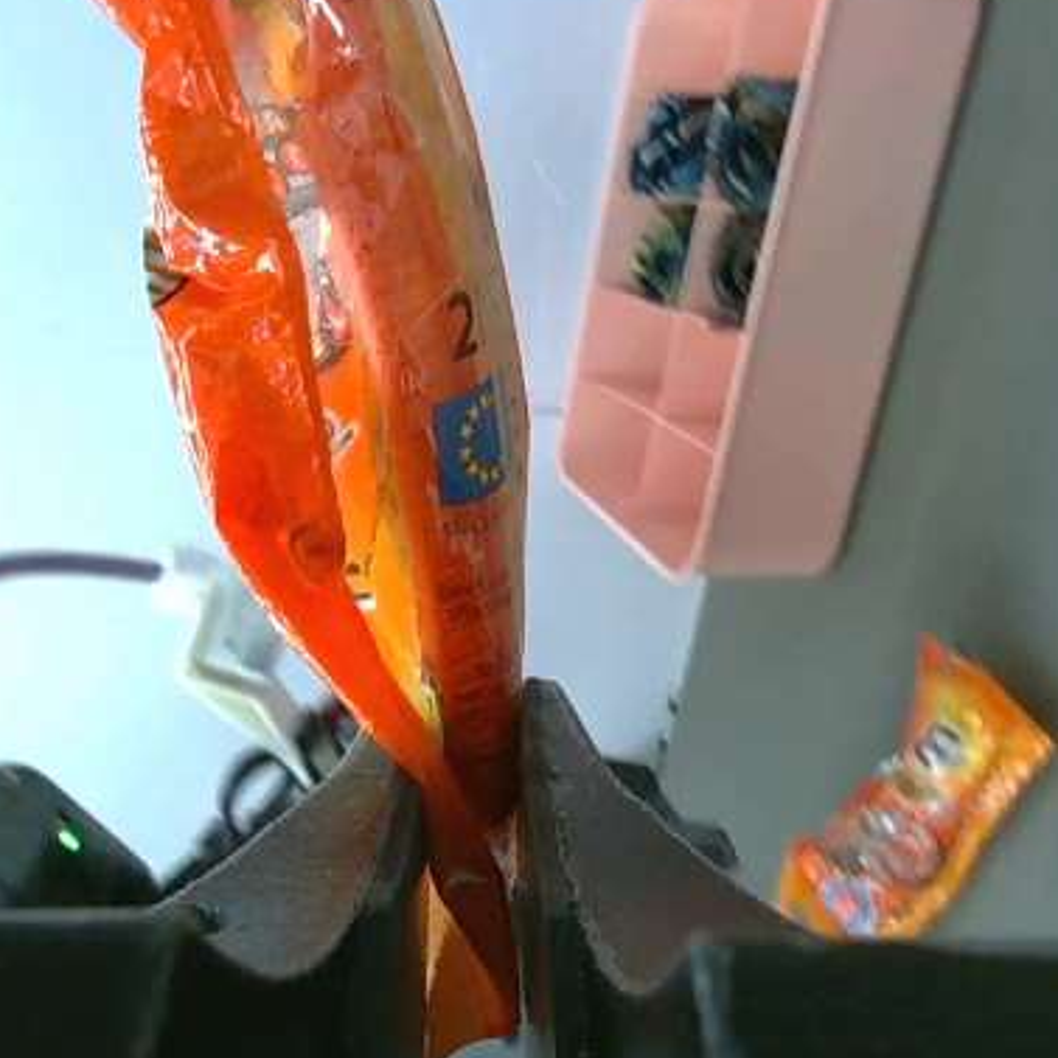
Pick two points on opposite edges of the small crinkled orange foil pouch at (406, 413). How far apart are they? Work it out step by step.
True size ≈ 3.2 cm
Opposite edges: (200, 473), (521, 381)
Size in pixels = √((521 − 200)² + (473 − 381)²) = 334 px
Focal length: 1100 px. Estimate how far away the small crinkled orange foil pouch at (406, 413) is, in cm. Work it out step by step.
Depth = focal length × true size / size in pixels = 1100 × 3.2 / 334 = 10.5 cm
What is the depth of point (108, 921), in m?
0.034
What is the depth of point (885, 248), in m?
0.496
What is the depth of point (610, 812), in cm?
9.7
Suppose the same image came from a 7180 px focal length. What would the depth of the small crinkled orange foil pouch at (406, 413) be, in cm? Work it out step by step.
Depth = focal length × true size / size in pixels = 7180 × 3.2 / 334 = 68.8 cm
